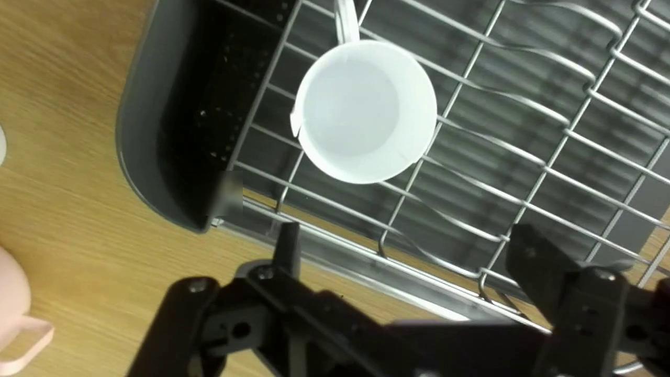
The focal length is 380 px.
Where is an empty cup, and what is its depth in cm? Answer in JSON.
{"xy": [366, 112], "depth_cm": 26.3}
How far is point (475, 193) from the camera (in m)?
0.313
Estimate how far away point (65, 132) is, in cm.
31.6
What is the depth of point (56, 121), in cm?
31.3
